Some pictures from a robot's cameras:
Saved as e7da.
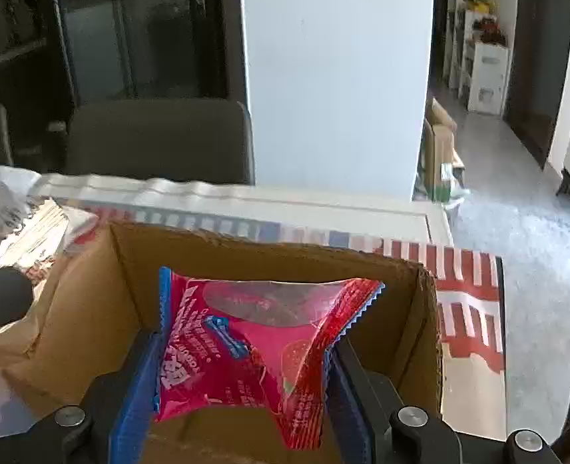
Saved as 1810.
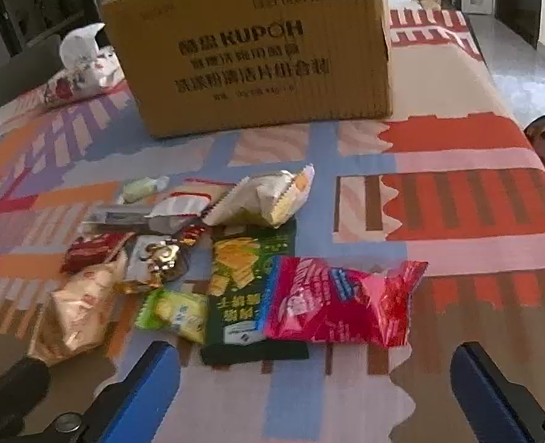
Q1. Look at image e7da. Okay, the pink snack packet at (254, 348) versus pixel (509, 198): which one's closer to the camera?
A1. It looks like the pink snack packet at (254, 348) is nearer.

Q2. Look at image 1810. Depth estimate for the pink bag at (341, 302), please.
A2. Maybe 0.5 feet.

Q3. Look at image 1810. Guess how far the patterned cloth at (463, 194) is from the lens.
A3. The camera is 0.7 feet from the patterned cloth at (463, 194).

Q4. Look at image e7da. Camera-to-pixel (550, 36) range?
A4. Approximately 7.1 feet.

